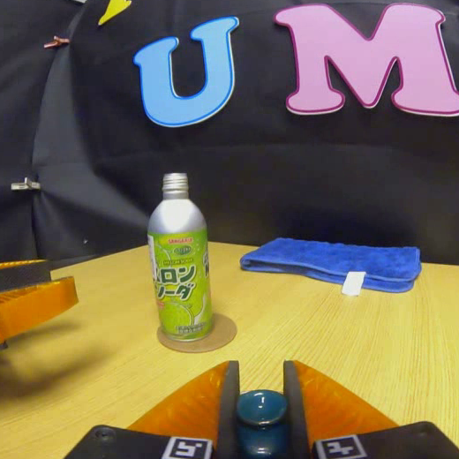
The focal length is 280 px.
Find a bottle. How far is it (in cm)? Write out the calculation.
Position in the image: (176, 223)
Opposite edges: (151, 258), (208, 255)
Size in pixels = sqrt((208 - 151)^2 + (258 - 255)^2) = 57 px
Actual size ≈ 6.3 cm
Distance from the camera = focal length * actual size / size in pixels = 280 * 6.3 / 57 = 30.9 cm
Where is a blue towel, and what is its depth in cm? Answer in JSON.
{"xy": [314, 259], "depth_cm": 60.7}
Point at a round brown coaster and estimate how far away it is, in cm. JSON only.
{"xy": [224, 329], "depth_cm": 34.8}
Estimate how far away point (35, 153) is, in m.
0.600
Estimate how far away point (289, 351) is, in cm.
29.4
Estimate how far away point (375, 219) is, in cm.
61.6
